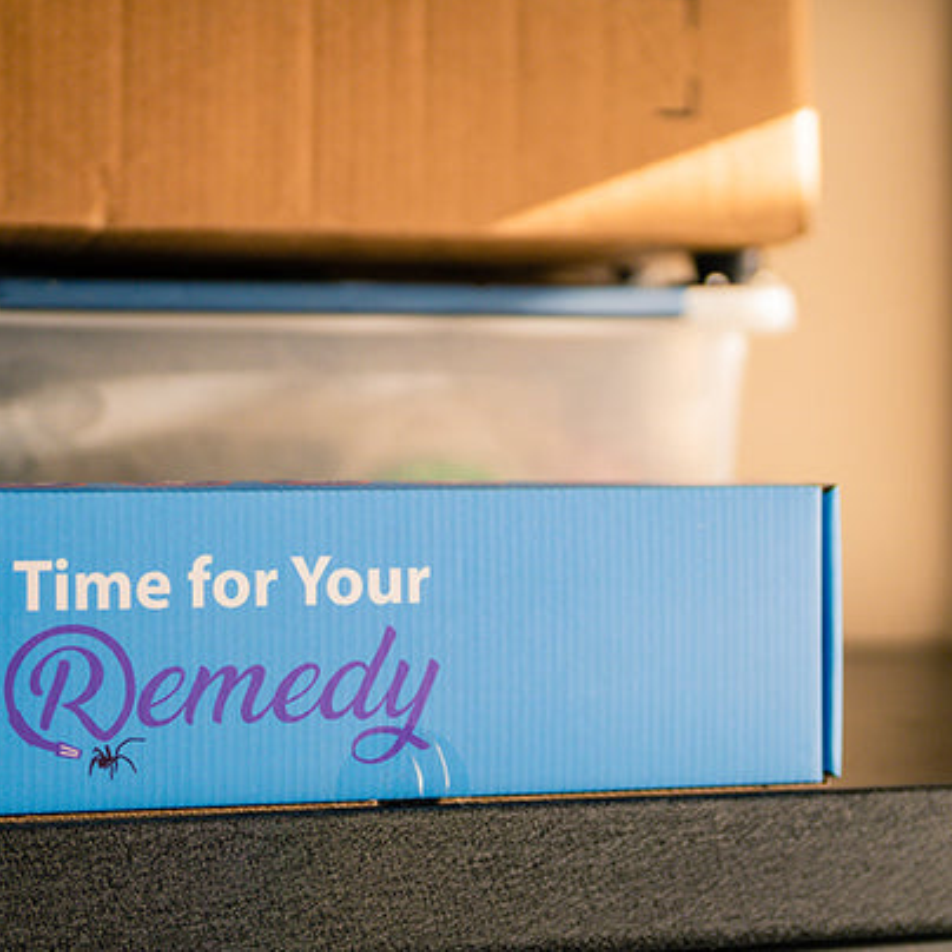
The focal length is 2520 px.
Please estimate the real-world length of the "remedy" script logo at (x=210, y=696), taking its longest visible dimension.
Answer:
12.8cm
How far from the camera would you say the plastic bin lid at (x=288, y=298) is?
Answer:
93.3cm
